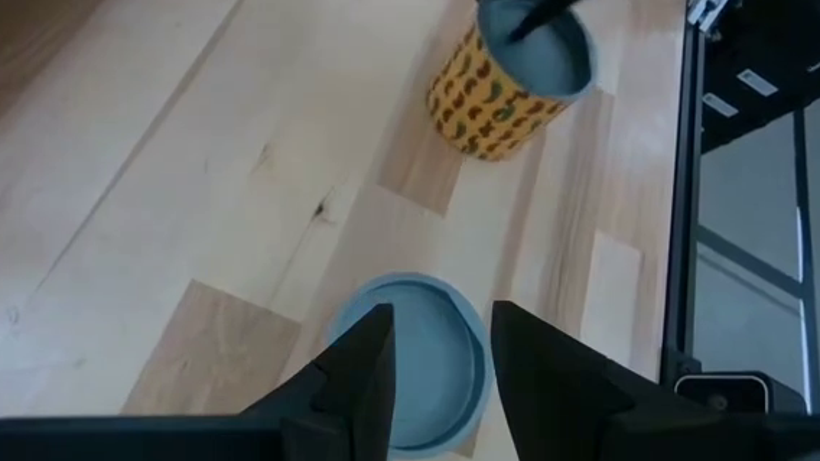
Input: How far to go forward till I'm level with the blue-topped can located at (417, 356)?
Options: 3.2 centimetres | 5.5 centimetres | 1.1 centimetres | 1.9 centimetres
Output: 5.5 centimetres
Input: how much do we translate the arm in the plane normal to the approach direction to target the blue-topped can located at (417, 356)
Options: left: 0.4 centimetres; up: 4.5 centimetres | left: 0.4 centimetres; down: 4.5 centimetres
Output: left: 0.4 centimetres; down: 4.5 centimetres
